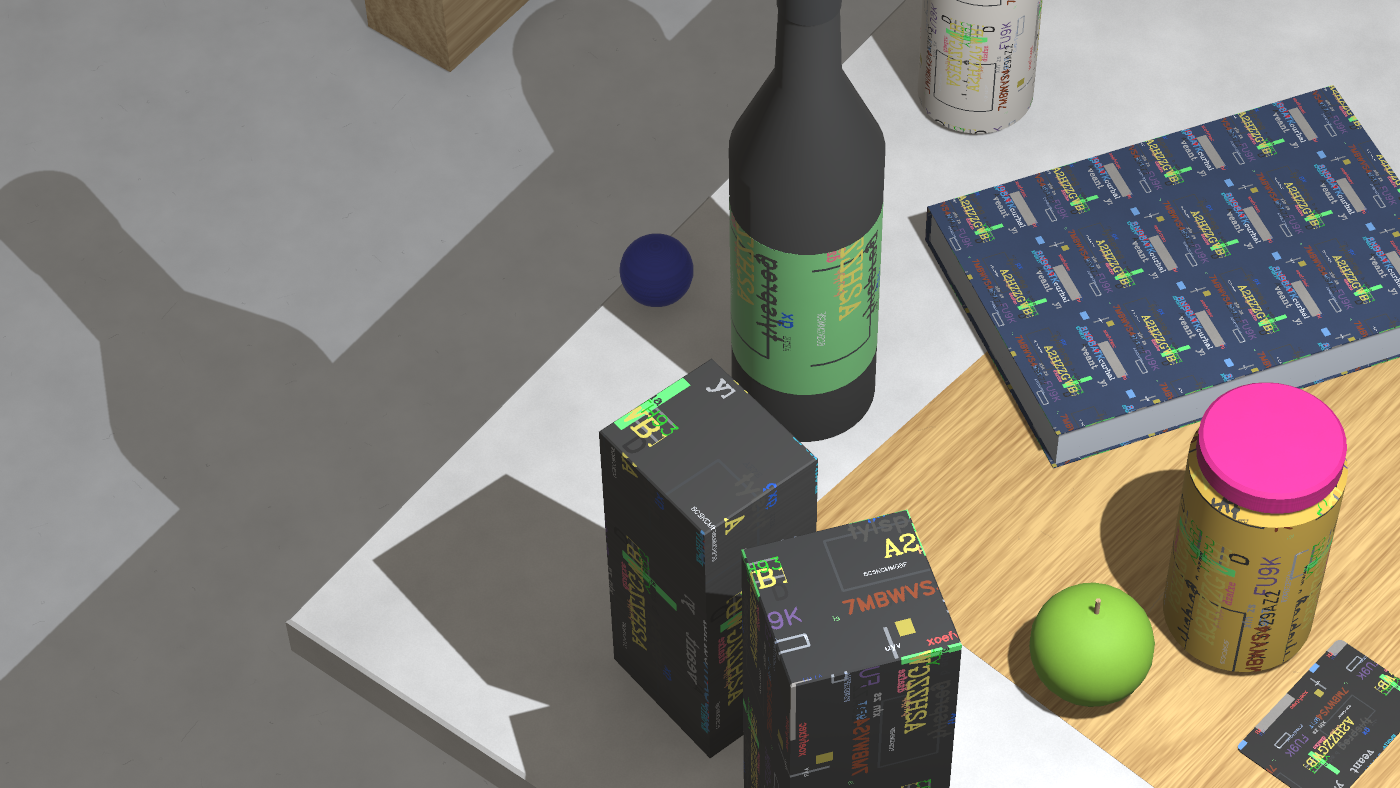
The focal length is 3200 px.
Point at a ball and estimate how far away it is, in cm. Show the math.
Pixel: (656, 270)
Edge pixels: (656, 233), (656, 306)
Apparent span = 306 − 233 = 73 px
Real span ≈ 3.9 cm
Distance = focal length × real span ÷ apparent span = 3200 × 3.9 ÷ 73 = 171.0 cm
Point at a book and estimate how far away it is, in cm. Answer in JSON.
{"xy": [1181, 271], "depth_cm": 170.1}
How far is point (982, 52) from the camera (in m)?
1.745
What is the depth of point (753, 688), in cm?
144.1
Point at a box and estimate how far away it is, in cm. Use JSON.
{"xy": [691, 536], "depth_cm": 141.8}
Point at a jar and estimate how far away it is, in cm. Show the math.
Pixel: (1255, 526)
Edge pixels: (1178, 511), (1331, 542)
Apparent span = √((1331 − 1178)² + (542 − 511)²) = 156 px
Real span ≈ 7.2 cm
Distance = focal length × real span ÷ apparent span = 3200 × 7.2 ÷ 156 = 147.7 cm
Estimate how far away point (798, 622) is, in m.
1.360
